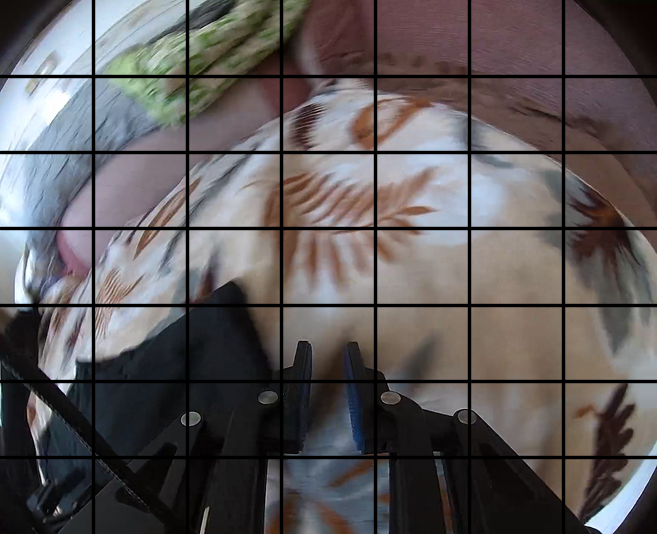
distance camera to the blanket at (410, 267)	14.7 cm
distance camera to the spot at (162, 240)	30.3 cm
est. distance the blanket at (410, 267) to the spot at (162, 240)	32.8 cm
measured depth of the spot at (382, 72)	32.4 cm
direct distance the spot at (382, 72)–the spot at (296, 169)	29.4 cm
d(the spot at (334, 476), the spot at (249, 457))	6.9 cm
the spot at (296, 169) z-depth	25.1 cm
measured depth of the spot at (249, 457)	5.2 cm
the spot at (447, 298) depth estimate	12.6 cm
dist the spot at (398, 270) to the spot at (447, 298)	3.5 cm
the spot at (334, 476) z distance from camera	9.5 cm
